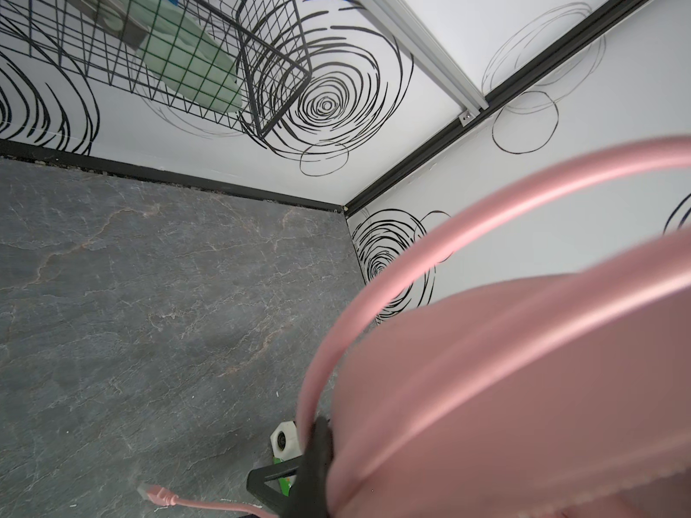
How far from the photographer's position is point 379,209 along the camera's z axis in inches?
33.46

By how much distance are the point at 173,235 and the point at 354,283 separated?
439 millimetres

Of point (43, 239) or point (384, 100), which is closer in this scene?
point (43, 239)

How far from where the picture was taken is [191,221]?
52.0 cm

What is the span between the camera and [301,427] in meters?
0.088

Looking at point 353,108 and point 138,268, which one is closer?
point 138,268

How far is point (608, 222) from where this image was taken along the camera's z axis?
522 mm

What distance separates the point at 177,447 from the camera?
0.386m

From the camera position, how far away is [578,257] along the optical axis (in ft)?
1.799

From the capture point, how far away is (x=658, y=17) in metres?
0.488

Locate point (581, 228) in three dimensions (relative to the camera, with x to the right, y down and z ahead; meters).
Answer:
(0.435, -0.052, 0.545)

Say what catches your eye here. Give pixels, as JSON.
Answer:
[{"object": "headband", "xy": [509, 358]}]

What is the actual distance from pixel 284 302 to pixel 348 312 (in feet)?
1.796

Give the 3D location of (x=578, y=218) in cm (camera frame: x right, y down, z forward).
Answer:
(43.0, -7.0, 54.9)

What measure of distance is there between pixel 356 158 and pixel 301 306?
356mm

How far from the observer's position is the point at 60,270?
369 mm

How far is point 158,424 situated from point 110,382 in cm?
8.1

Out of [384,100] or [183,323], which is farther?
[384,100]
